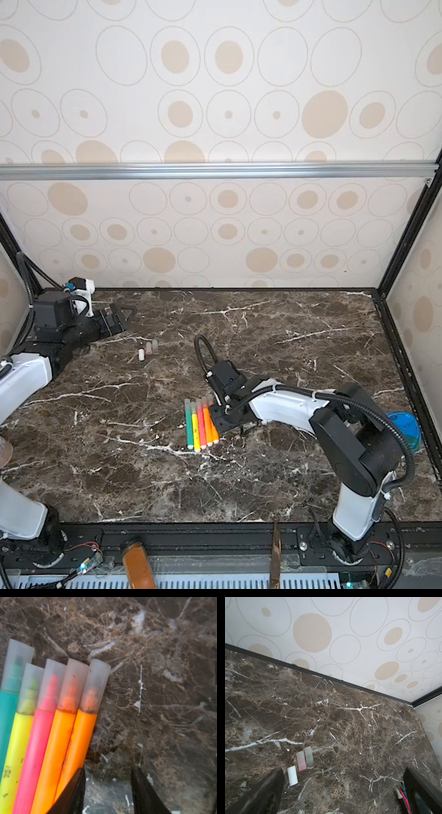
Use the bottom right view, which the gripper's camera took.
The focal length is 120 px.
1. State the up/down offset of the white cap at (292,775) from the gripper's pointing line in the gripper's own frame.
down: 13.2 cm
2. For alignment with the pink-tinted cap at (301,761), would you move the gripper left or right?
left
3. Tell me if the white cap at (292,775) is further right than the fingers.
no
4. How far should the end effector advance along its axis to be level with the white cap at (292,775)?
9.1 cm
